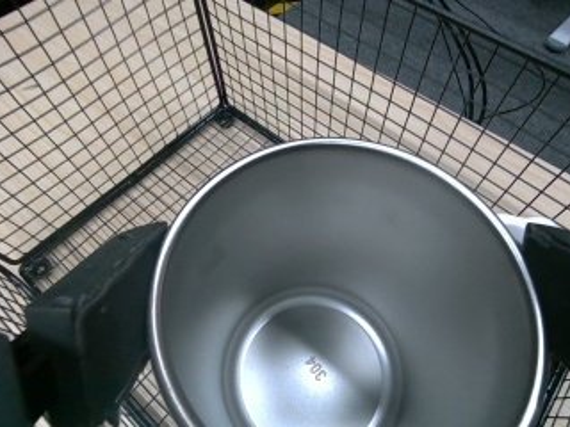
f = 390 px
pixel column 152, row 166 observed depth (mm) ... 315
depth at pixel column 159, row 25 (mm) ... 410
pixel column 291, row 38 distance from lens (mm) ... 392
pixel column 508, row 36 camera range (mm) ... 1229
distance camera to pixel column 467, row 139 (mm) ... 318
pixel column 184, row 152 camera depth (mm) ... 325
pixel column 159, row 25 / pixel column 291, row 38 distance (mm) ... 139
